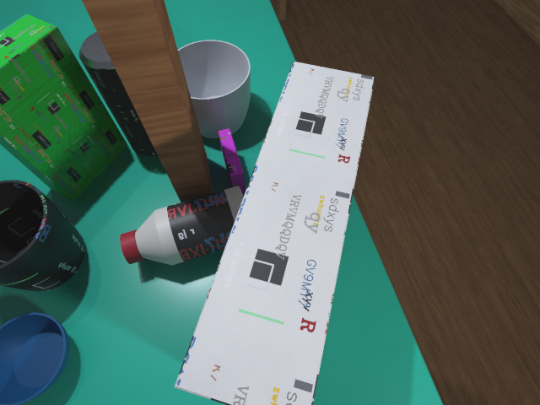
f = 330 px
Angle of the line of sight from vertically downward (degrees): 28°
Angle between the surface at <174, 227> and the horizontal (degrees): 14°
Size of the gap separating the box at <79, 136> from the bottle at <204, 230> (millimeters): 93 millimeters
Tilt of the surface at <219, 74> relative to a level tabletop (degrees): 81°
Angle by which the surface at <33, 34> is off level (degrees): 0°
